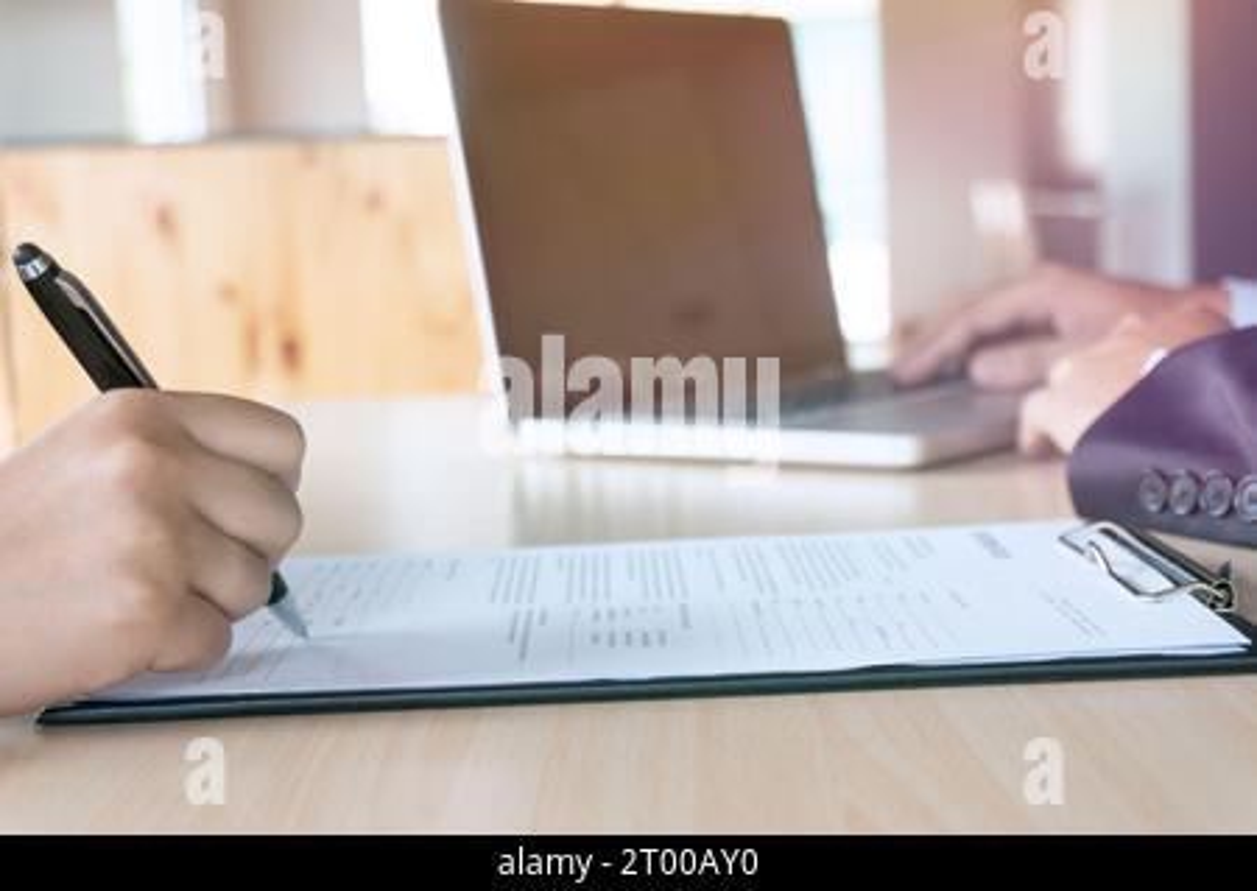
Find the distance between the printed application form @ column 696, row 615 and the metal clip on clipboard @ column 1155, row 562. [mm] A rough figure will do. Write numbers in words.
one hundred twenty-five millimetres

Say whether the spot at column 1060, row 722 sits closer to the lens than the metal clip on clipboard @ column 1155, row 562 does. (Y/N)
Y

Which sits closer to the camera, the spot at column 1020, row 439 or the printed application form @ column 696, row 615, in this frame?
the printed application form @ column 696, row 615

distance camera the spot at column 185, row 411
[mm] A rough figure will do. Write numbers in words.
six hundred twenty-four millimetres

